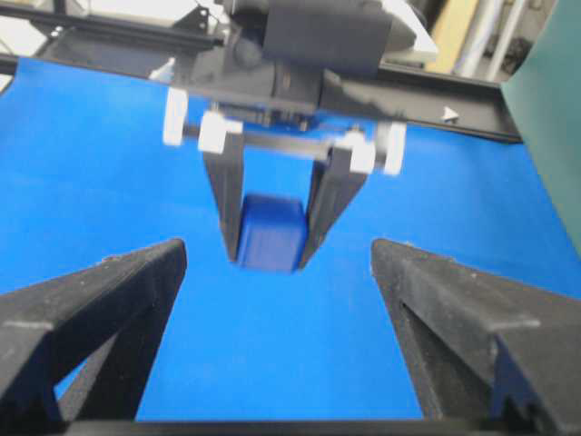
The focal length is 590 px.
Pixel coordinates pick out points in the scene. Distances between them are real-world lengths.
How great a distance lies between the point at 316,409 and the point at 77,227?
11.30 inches

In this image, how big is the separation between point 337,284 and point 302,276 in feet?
0.11

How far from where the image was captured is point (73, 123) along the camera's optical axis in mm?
705

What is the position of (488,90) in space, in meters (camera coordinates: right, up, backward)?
(0.333, 0.221, -0.969)

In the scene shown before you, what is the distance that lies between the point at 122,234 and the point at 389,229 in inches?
10.93

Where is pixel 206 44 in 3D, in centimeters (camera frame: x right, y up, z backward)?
(-12.6, 28.4, -93.3)

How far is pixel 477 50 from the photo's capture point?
290.8 cm

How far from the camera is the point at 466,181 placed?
0.74 m

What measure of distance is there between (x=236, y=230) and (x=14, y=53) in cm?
67.0

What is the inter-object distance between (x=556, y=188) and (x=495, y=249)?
0.541 ft

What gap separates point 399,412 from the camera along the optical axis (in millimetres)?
451

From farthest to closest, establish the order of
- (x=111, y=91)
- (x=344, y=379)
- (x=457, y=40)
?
(x=457, y=40)
(x=111, y=91)
(x=344, y=379)

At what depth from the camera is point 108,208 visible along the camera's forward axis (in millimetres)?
593

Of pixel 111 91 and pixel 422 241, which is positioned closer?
pixel 422 241

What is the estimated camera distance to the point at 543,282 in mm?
604

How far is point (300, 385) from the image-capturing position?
45.8 cm

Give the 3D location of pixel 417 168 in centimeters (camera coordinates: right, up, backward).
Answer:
(16.5, 7.1, -74.4)

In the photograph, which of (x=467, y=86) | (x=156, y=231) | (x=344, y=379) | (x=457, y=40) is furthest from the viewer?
(x=457, y=40)

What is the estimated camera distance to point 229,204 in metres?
0.31

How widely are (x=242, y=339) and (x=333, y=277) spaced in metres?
0.12

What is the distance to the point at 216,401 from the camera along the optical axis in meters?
0.44

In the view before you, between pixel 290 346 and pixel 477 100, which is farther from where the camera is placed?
pixel 477 100

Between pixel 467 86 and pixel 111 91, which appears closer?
pixel 111 91
